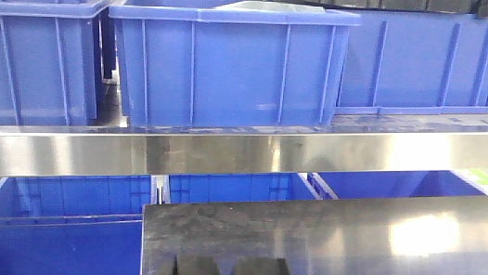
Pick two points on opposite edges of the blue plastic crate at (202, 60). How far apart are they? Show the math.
Physical size: about 32.1 cm
Endpoints: (119, 59), (342, 64)
Apparent size = sqrt((342 - 119)^2 + (64 - 59)^2) = 223 px
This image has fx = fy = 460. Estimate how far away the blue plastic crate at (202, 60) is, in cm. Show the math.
Depth = focal length * physical size / apparent size = 460 * 32.1 / 223 = 66.2 cm
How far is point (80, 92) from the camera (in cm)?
61.8
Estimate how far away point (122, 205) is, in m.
1.441
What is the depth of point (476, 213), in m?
0.659
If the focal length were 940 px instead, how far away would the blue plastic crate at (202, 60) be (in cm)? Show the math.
Depth = focal length * physical size / apparent size = 940 * 32.1 / 223 = 135.3 cm
